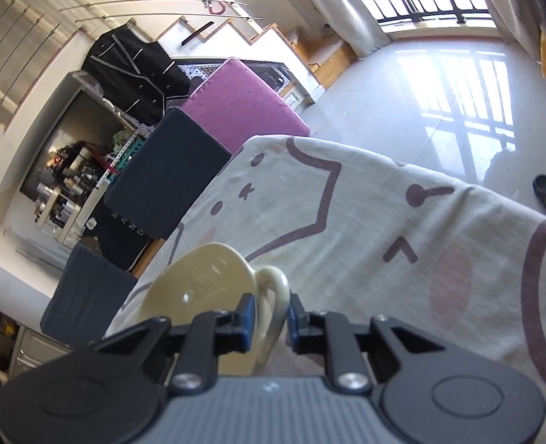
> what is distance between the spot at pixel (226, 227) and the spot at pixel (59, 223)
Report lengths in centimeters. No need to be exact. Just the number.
196
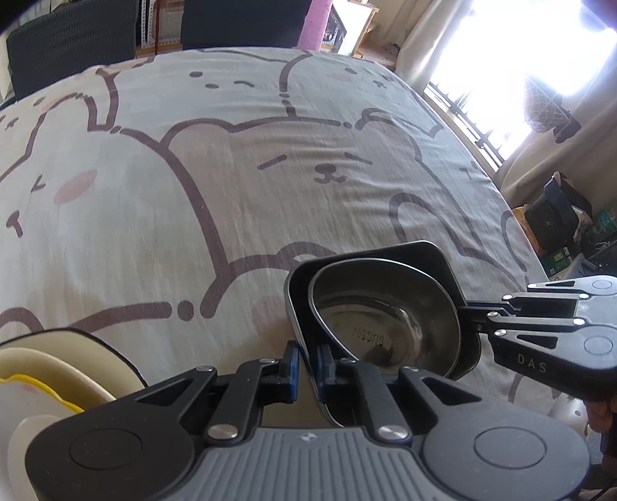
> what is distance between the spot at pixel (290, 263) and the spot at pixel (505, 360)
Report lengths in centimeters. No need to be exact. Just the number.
17
